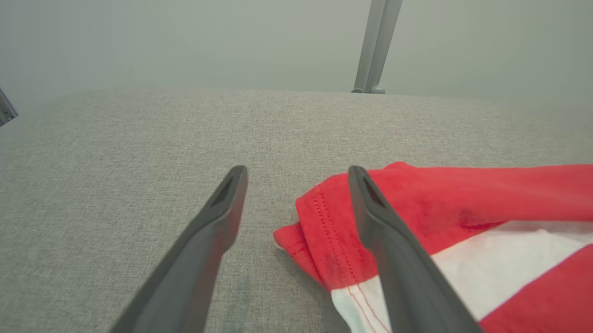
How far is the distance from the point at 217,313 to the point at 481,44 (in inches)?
30.93

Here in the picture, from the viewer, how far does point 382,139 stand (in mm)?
267

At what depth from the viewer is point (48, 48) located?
0.57 m

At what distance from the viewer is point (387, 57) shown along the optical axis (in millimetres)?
636

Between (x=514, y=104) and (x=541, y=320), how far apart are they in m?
0.39

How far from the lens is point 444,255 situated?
0.14 meters

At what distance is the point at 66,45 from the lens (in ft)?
1.85

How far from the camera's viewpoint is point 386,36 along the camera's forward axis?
59.7 centimetres

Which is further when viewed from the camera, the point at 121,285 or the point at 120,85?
the point at 120,85

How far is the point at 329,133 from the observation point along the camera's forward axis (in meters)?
0.27

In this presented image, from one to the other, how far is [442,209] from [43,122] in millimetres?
401

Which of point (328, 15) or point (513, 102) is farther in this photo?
point (328, 15)

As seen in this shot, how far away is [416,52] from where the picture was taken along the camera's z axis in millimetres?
628

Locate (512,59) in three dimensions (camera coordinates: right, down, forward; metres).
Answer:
(0.555, -0.275, 0.639)

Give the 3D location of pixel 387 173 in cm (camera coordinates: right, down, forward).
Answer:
(6.0, 0.5, 17.2)

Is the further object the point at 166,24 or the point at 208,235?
the point at 166,24

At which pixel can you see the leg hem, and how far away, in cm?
(322,241), 14.4 cm

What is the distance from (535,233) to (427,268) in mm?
125
